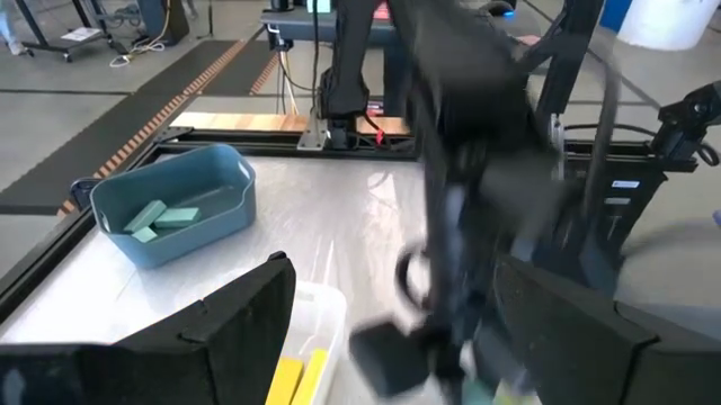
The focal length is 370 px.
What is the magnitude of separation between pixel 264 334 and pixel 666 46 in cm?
444.7

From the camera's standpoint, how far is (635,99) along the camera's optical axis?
2.560m

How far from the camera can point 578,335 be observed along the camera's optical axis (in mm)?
72

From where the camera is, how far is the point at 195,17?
447.9 cm

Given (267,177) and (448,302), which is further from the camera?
(267,177)

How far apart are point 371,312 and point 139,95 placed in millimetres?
3274

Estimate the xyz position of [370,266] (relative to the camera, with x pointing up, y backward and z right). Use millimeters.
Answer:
(-82, -500, 9)

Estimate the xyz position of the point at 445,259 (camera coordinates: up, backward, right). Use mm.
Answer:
(-34, -231, 52)

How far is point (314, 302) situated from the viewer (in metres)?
0.389

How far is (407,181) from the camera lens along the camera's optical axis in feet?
2.118

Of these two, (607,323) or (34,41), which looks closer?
(607,323)

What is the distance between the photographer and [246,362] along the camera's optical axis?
0.073 m

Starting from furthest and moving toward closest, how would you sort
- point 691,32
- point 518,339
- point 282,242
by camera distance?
point 691,32, point 282,242, point 518,339

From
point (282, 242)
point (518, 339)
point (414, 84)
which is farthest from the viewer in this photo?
point (282, 242)

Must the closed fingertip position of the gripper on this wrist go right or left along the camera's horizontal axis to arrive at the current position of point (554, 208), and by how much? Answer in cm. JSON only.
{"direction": "right", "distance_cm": 7.9}

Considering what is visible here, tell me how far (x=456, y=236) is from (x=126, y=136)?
282.9 centimetres

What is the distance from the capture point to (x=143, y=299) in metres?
0.460

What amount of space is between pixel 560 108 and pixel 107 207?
0.723m

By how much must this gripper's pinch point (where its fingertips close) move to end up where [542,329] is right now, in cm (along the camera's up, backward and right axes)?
(-0.9, 2.6, 3.1)

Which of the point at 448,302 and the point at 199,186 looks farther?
the point at 199,186

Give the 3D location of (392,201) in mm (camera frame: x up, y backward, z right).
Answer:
(7, -605, 48)

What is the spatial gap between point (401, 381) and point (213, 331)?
0.215m

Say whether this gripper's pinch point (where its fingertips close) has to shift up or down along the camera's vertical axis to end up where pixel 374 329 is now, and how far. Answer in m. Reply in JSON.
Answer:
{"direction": "down", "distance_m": 0.077}

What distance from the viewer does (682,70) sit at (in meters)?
2.950

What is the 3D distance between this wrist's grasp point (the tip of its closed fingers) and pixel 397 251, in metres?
0.415

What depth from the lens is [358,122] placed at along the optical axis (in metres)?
0.804

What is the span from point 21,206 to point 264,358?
256.6cm
